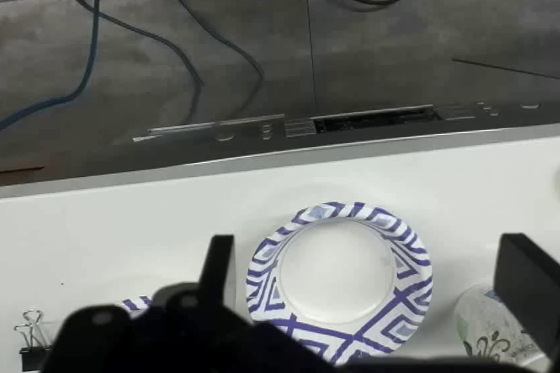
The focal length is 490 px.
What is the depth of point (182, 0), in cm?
114.8
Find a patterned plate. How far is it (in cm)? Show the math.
Pixel: (378, 332)
Endpoints: (268, 236), (421, 321)
Size in the image = √((421 − 268)² + (321 − 236)²) = 175 px
Actual size ≈ 14.7 cm
Depth = focal length × actual size ÷ size in the image = 490 × 14.7 ÷ 175 = 41.2 cm
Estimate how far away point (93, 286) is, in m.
0.43
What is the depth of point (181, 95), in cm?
122.4
